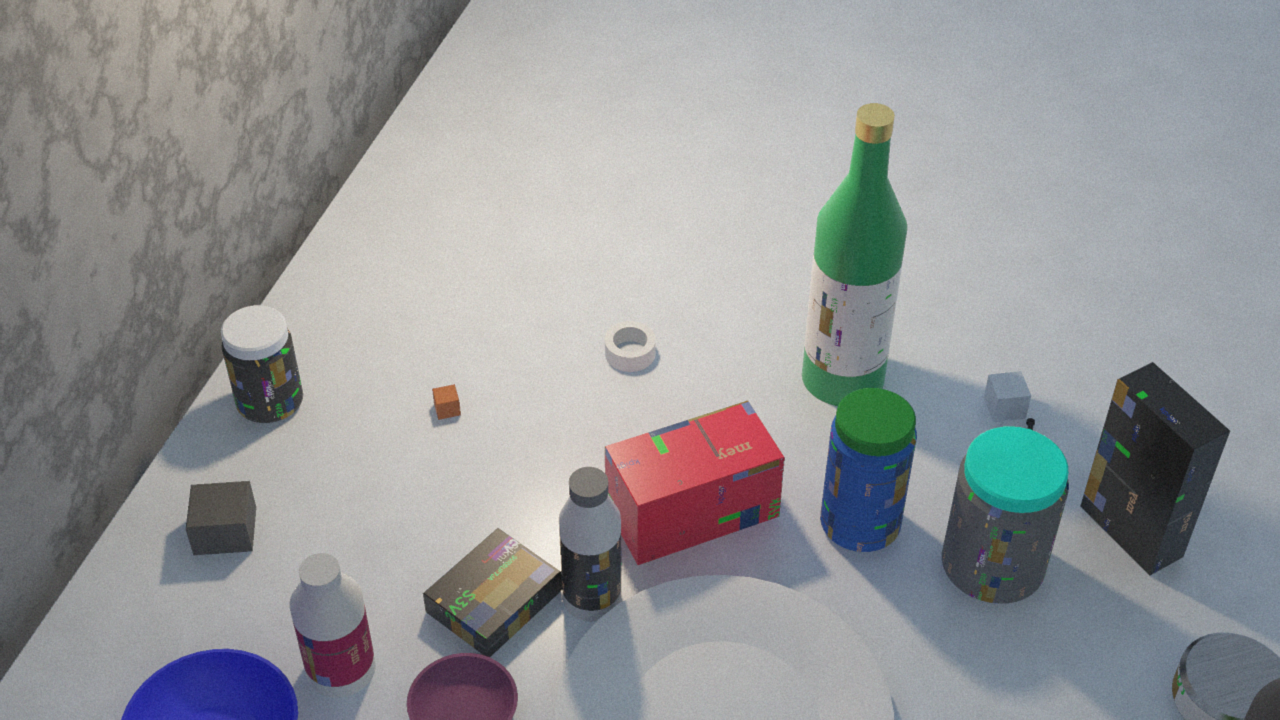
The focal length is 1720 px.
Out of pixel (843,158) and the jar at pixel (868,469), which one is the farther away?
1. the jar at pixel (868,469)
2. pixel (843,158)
2.
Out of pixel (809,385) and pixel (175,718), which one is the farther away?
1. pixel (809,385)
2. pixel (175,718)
1.
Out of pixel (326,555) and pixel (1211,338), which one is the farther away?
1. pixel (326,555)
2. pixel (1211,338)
2.
